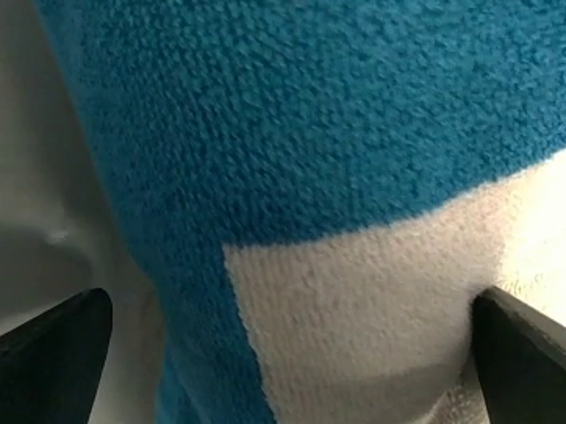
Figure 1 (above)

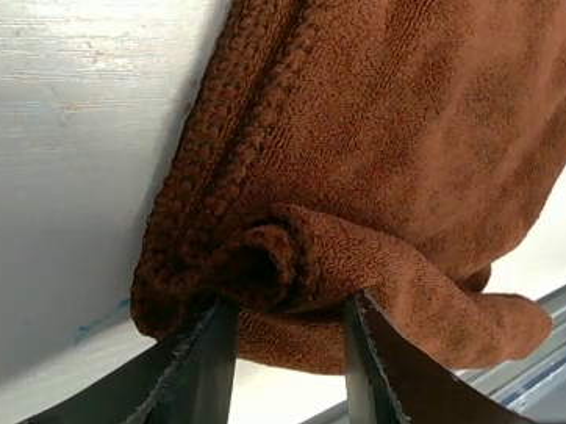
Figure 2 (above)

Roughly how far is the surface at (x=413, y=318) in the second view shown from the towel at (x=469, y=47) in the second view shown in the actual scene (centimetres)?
roughly 7.3 centimeters
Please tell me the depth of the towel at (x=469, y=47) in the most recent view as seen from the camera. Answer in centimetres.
It's roughly 15.1 centimeters from the lens.
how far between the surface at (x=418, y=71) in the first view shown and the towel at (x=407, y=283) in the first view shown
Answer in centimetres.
Around 4.2 centimeters, point to point.
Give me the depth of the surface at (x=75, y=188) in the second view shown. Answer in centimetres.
About 12.3 centimeters.
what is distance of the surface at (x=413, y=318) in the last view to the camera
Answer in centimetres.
Roughly 16.6 centimeters.
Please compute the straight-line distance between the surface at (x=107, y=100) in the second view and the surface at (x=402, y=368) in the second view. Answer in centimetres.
Roughly 7.2 centimeters.
